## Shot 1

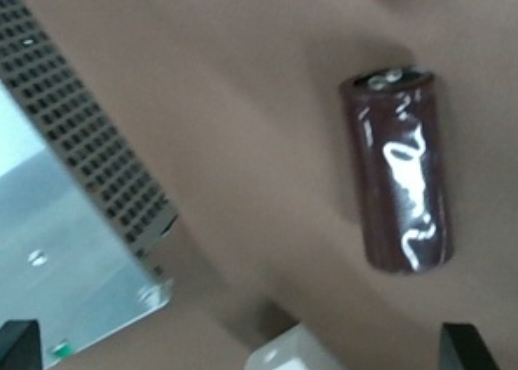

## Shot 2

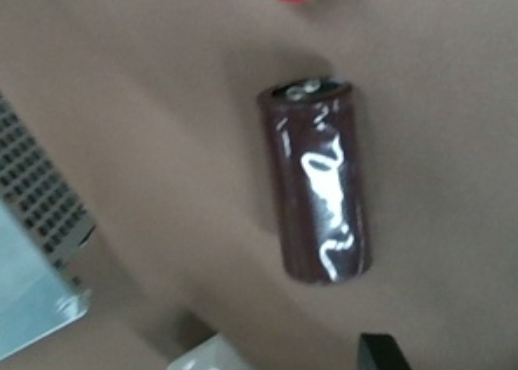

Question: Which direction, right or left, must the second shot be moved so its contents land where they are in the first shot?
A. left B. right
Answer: B.

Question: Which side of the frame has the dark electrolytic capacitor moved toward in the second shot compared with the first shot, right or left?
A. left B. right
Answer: A.

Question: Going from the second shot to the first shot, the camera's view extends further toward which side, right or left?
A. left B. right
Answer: A.

